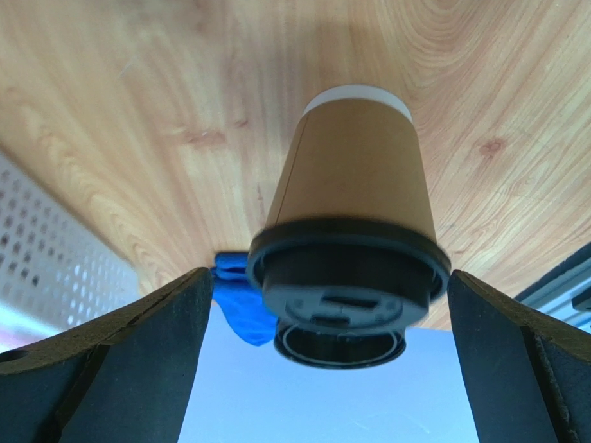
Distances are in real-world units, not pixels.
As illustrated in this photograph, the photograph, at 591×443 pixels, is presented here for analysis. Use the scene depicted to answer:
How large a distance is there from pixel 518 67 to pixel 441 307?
1.122ft

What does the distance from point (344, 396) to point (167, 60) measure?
1.545ft

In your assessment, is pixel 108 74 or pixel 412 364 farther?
pixel 412 364

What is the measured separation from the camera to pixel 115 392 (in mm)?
85

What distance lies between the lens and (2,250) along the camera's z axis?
261mm

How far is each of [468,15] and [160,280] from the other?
0.419 meters

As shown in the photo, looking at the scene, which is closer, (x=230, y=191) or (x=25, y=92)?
(x=25, y=92)

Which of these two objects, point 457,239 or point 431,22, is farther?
point 457,239

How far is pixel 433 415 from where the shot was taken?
1.754 ft

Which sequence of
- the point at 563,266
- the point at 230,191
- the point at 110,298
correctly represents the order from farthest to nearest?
1. the point at 110,298
2. the point at 563,266
3. the point at 230,191

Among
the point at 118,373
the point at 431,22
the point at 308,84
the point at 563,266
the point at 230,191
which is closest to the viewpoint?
the point at 118,373

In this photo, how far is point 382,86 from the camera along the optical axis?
202mm

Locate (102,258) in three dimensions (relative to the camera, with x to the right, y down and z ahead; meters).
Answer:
(-0.170, 0.033, 0.385)

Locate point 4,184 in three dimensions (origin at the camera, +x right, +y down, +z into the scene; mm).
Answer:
(-183, -23, 280)

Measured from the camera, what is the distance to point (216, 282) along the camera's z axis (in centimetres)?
41.8

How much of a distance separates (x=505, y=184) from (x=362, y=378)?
38.0 centimetres

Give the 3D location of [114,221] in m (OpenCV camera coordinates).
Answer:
(-0.153, 0.000, 0.370)

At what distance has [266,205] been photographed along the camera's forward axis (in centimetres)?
31.5

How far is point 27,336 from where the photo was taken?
10.64 inches

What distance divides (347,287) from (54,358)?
83mm

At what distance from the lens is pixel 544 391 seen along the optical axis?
3.01 inches

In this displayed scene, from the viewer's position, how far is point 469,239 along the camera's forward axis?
1.050ft

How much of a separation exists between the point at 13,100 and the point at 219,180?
12.3cm
